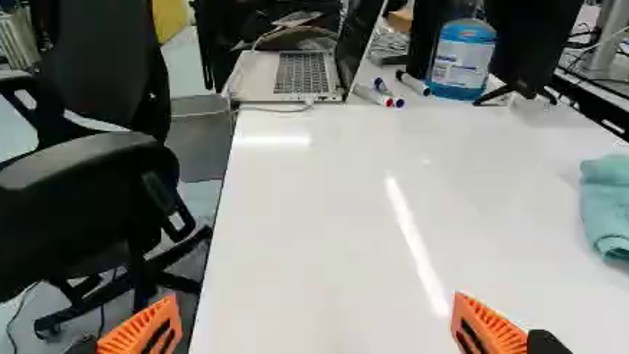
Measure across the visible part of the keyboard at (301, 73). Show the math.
Actual size ≈ 9.8 cm
Edge pixels: (278, 73), (326, 73)
Size in the image = 326 - 278 = 48 px
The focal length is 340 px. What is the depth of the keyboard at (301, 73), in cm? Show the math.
Distance = focal length · actual size / size in the image = 340 · 9.8 / 48 = 69.4 cm
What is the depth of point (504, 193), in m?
0.409
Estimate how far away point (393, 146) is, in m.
0.497
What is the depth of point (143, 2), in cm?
56.8
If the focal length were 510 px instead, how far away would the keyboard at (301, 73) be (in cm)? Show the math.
Distance = focal length · actual size / size in the image = 510 · 9.8 / 48 = 104.1 cm
